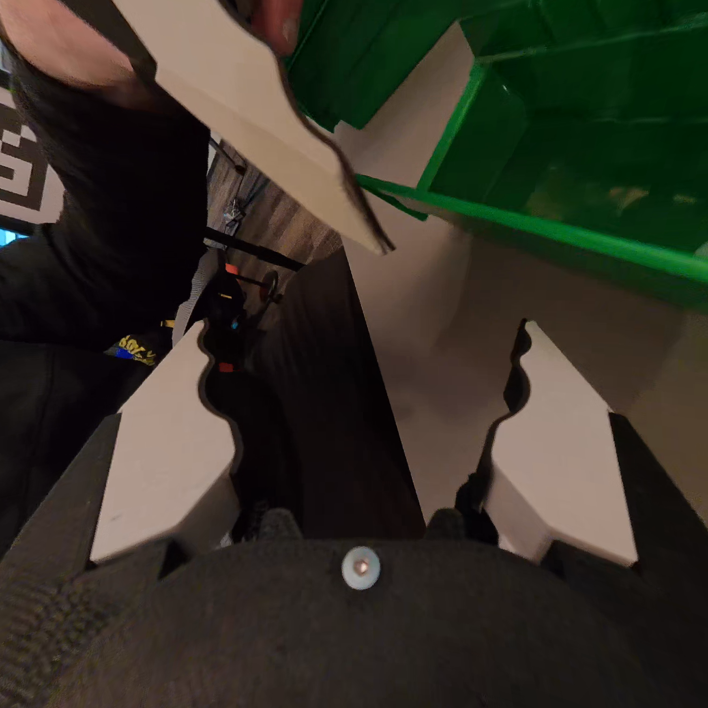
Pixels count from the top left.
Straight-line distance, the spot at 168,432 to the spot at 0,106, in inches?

32.4 in or so.

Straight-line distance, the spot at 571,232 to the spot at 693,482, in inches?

4.8 in or so.

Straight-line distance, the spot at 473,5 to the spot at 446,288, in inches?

6.0 in or so.

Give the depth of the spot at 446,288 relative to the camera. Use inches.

9.5 in.

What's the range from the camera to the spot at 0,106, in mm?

Its depth is about 540 mm.

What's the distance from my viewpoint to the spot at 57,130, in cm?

It's roughly 18.8 cm from the lens.

